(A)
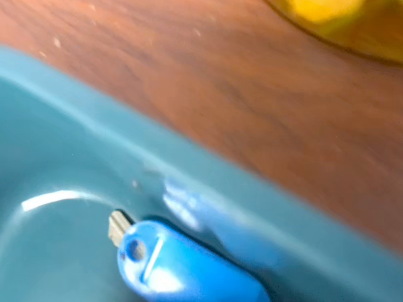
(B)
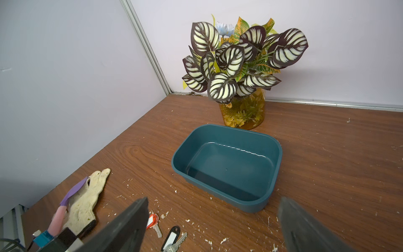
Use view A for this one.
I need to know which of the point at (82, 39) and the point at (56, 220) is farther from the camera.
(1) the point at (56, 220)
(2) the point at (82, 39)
2
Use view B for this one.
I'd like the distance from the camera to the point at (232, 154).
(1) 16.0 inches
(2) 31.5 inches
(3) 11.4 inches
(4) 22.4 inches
1
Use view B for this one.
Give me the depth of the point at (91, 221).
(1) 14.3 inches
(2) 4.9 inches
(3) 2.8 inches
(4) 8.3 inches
1
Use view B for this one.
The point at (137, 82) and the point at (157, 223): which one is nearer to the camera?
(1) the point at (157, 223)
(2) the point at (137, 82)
1
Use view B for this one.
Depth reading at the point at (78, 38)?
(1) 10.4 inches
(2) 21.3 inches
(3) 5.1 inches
2
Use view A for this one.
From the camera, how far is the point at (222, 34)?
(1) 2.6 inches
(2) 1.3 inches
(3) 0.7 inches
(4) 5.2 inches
4
